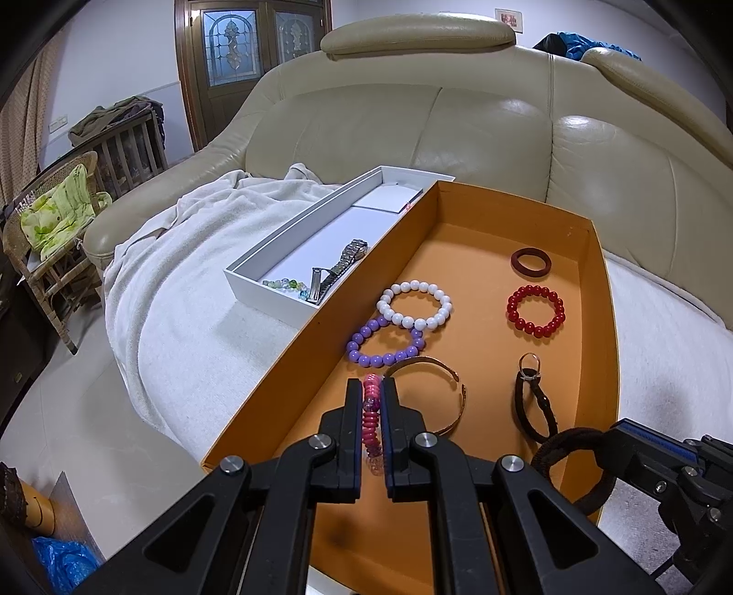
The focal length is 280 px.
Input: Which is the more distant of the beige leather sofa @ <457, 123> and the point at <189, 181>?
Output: The point at <189, 181>
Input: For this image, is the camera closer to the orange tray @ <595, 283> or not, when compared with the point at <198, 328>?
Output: Yes
